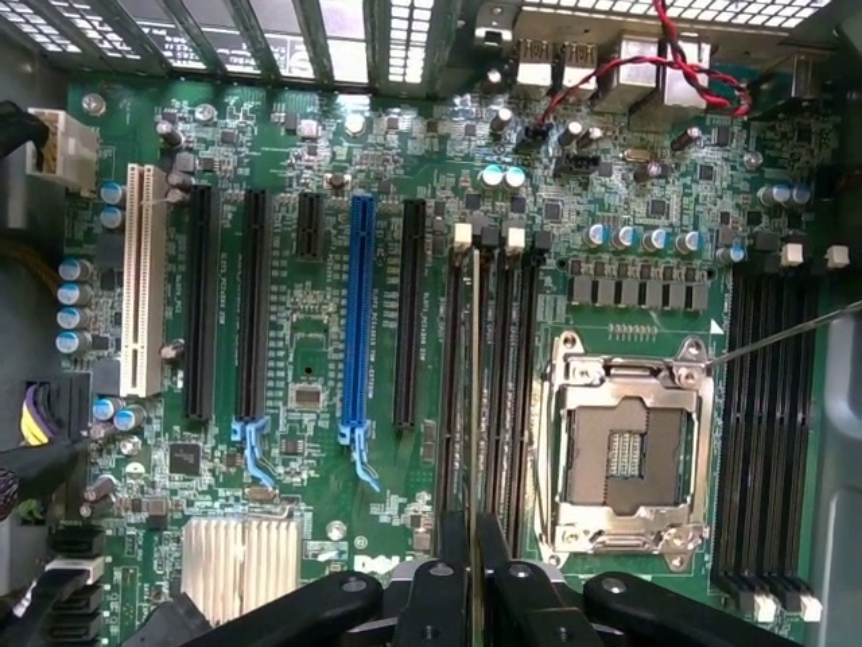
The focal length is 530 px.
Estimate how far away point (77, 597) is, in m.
0.204
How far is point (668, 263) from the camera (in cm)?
22.9
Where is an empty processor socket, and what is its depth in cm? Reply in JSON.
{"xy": [621, 457], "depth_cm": 22.9}
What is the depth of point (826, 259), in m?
0.212
